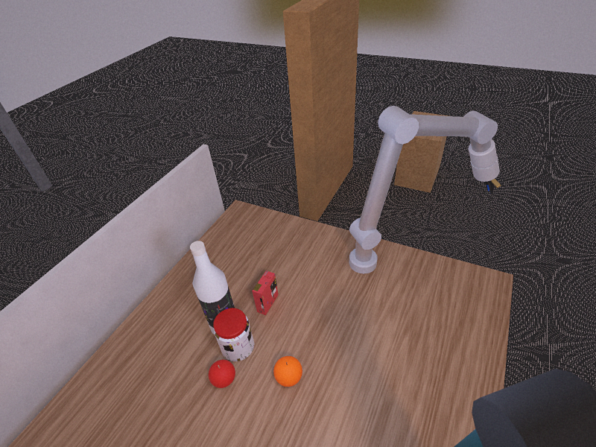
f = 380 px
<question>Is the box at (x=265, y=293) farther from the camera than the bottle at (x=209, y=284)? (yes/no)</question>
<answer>Yes</answer>
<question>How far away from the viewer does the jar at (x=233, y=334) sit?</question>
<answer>It's roughly 848mm from the lens.</answer>
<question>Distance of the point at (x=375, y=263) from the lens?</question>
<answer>That's 1090mm.</answer>
